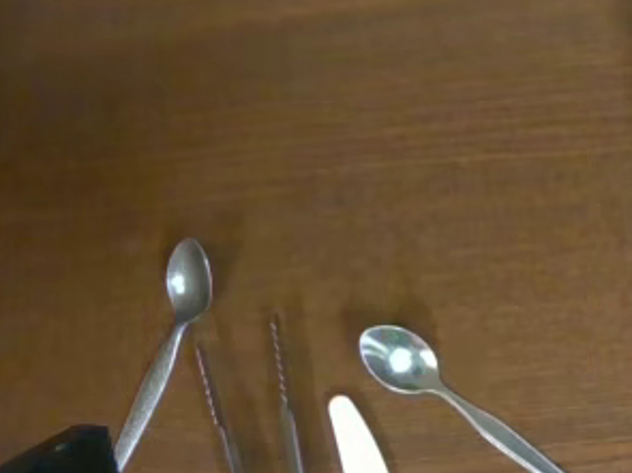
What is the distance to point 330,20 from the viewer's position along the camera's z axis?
15.75 inches

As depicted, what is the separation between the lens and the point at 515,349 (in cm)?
32.1

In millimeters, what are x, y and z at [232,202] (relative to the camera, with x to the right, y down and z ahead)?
(-43, -19, 392)

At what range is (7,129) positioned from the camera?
1.501 feet

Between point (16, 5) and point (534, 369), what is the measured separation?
0.395 metres

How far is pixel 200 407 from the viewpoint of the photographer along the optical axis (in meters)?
0.370

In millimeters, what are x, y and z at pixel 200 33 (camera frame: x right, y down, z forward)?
(-66, -121, 428)

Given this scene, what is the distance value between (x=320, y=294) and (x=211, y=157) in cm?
10.4

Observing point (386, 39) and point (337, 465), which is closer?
point (337, 465)

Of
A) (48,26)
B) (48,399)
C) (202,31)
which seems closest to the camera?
(48,399)

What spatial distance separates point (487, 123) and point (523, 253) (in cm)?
7.2

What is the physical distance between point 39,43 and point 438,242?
287mm

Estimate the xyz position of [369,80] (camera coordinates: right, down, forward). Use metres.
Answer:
(0.030, -0.086, 0.382)

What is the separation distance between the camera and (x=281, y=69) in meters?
0.403

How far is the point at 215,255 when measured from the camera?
0.388 m

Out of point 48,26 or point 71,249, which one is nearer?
point 71,249

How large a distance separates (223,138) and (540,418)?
0.227m

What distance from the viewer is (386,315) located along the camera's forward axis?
0.347m

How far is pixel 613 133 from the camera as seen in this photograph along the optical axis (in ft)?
1.074

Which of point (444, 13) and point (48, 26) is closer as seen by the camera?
point (444, 13)

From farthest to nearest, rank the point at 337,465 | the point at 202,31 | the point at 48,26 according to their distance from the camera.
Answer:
the point at 48,26 > the point at 202,31 > the point at 337,465

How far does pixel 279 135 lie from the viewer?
0.393 m

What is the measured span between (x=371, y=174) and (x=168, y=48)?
0.506 feet
